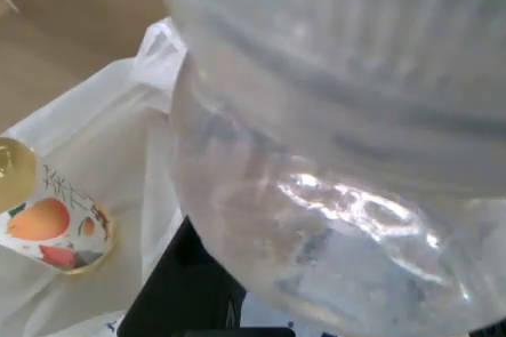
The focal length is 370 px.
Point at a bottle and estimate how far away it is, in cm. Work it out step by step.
Location: (13, 199)
Edge pixels: (0, 243), (39, 157)
Apparent size = sqrt((39 - 0)^2 + (243 - 157)^2) = 94 px
Real size: about 7.1 cm
Depth = focal length * real size / apparent size = 370 * 7.1 / 94 = 27.9 cm
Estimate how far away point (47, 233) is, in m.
0.300
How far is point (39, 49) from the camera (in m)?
0.560
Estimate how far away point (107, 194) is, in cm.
37.7
